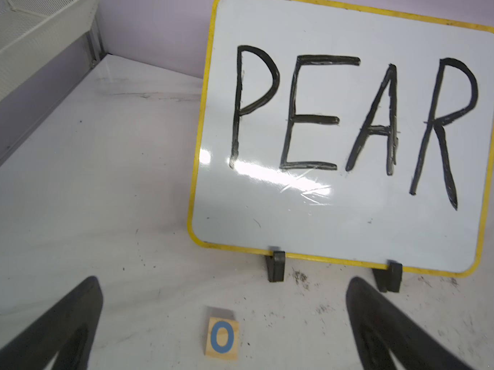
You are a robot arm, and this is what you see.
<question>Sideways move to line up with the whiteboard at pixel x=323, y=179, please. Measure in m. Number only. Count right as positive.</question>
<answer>+0.111</answer>
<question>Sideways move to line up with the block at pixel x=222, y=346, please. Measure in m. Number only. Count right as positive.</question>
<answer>-0.005</answer>
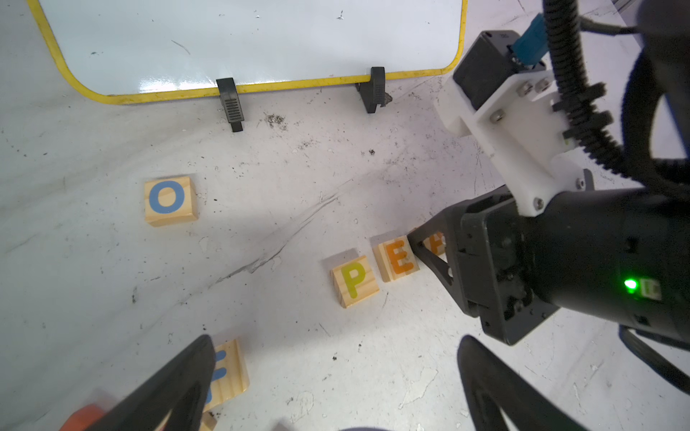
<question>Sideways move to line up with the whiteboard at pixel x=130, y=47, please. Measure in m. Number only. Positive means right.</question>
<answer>-0.152</answer>
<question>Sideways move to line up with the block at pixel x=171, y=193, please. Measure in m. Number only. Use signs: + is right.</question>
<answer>-0.124</answer>
